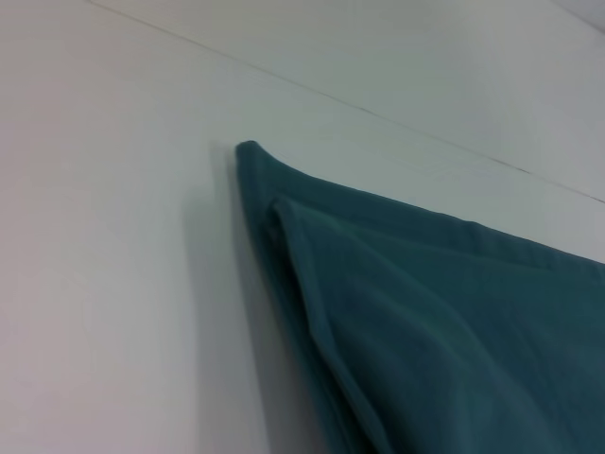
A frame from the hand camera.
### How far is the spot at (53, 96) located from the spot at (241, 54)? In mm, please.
155 millimetres

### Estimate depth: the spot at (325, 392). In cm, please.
25.3 centimetres or so.

